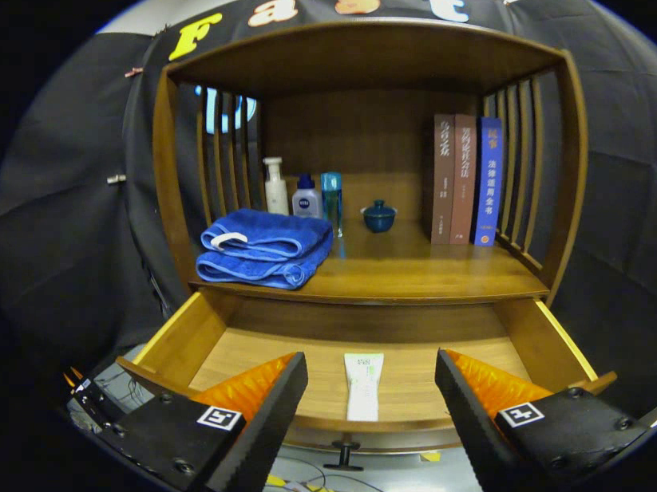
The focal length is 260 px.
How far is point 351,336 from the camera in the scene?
382mm

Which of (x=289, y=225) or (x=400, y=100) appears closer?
(x=289, y=225)

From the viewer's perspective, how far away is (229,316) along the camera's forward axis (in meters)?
0.435

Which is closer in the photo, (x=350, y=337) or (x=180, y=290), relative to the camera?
(x=350, y=337)

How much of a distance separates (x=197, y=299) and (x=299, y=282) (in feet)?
0.571

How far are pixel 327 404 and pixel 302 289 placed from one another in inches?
6.91

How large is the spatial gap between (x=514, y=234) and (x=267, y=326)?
0.467m

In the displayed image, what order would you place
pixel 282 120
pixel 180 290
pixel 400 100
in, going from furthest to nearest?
pixel 180 290 > pixel 282 120 > pixel 400 100

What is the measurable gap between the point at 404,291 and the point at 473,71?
433 millimetres

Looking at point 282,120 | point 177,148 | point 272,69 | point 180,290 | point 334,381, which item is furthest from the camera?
point 180,290

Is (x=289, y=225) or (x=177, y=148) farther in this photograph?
(x=177, y=148)

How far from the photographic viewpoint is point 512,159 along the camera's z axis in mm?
350

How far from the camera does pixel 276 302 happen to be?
48.8 cm

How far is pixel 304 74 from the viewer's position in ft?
1.244

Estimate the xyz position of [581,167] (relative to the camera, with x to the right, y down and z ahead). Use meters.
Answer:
(0.277, -0.107, 0.175)

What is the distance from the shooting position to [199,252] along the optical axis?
115.9cm

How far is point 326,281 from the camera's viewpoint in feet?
1.143

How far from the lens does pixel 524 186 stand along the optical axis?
1.078 feet

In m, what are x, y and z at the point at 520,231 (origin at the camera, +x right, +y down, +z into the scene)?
(0.325, -0.030, 0.358)

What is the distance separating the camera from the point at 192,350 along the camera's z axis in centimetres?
32.1

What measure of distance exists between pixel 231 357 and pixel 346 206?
1.462 feet

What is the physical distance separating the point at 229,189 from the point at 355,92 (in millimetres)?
366

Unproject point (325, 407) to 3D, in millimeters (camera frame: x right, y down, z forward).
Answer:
(-14, 227, 263)
